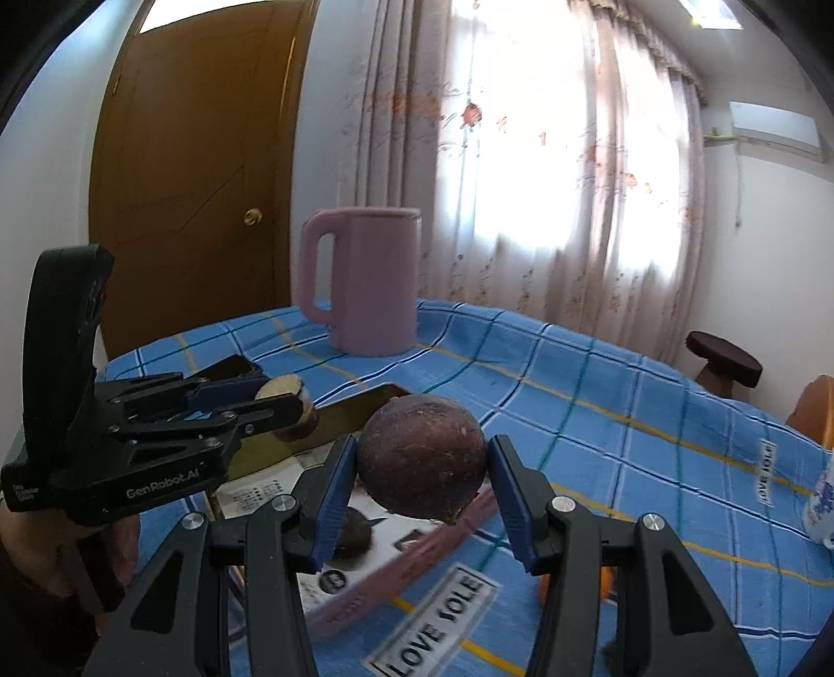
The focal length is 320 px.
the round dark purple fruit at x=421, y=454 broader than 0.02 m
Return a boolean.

true

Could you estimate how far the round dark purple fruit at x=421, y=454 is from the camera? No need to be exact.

0.10 m

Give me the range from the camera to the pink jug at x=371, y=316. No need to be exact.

0.45 m

